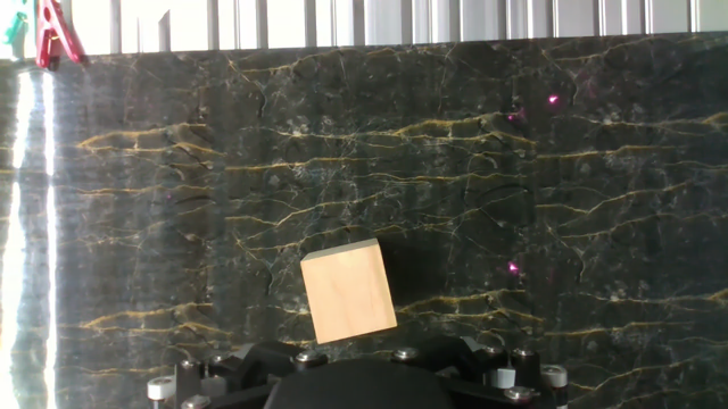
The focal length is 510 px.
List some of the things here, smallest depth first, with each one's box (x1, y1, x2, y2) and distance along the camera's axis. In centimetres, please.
1. wooden block: [301, 239, 397, 343], 36.0 cm
2. red plastic clamp: [36, 0, 83, 70], 40.8 cm

